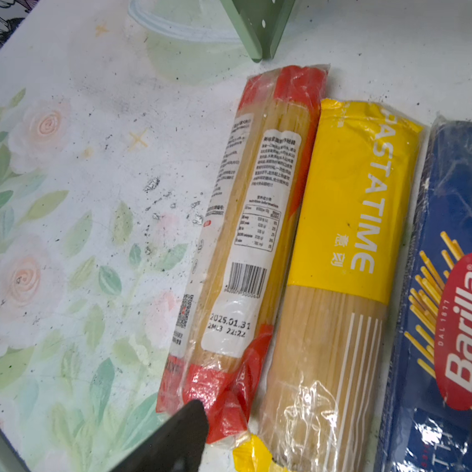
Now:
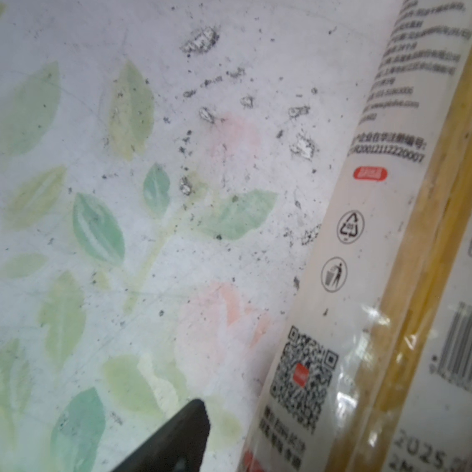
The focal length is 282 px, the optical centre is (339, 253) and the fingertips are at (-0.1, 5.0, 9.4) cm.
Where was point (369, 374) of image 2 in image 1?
[203, 298]
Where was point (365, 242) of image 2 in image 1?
[203, 250]
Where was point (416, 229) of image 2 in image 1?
[220, 240]
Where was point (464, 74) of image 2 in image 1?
[236, 178]
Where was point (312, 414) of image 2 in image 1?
[184, 321]
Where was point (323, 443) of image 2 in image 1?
[187, 330]
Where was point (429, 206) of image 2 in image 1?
[224, 230]
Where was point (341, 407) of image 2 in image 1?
[193, 314]
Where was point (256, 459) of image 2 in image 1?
[169, 352]
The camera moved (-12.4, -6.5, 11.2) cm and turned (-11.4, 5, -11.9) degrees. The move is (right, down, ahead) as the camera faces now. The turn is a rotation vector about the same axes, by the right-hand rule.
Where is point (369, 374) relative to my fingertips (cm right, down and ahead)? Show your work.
Same point in image 1: (203, 298)
Lens distortion: small
With the camera's turn undone = (203, 298) rotated by (11.4, -5, 11.9) degrees = (171, 210)
Disparity in x = 171 - 369 = -198 px
Pixels from centre = 171 - 339 = -168 px
Depth = (focal length * move right - pixels from centre * move ahead) / disparity = (282 * (-12.4) - (-168) * 11.2) / (-198) = (-3496.8 - (-1881.6)) / (-198) = -1615.2 / (-198) = 8.2 cm
Right of the camera: about 0.9 cm
Down from the camera: about 3.3 cm
Offset = (right, down, depth) - fingertips = (0.9, 3.3, 8.2) - (-0.1, 5.0, 9.4) = (1.0, -1.7, -1.2) cm
Between the fingers? no
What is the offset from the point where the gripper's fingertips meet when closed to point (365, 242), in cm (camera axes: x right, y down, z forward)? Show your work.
Same point in image 1: (203, 250)
Lens distortion: small
With the camera's turn undone = (203, 250) rotated by (11.4, -5, 11.9) degrees = (176, 158)
Disparity in x = 176 - 365 = -189 px
Pixels from centre = 176 - 339 = -163 px
Depth = (focal length * move right - pixels from centre * move ahead) / disparity = (282 * (-12.4) - (-163) * 11.2) / (-189) = (-3496.8 - (-1825.6)) / (-189) = -1671.2 / (-189) = 8.8 cm
Right of the camera = (x - centre x) * depth / focal length = (365 - 339) * 8.8 / 282 = 0.8 cm
Down from the camera = (y - centre y) * depth / focal length = (242 - 253) * 8.8 / 282 = -0.3 cm
Offset = (right, down, depth) - fingertips = (0.8, -0.3, 8.8) - (-0.1, 5.0, 9.4) = (0.9, -5.3, -0.6) cm
Between the fingers? no
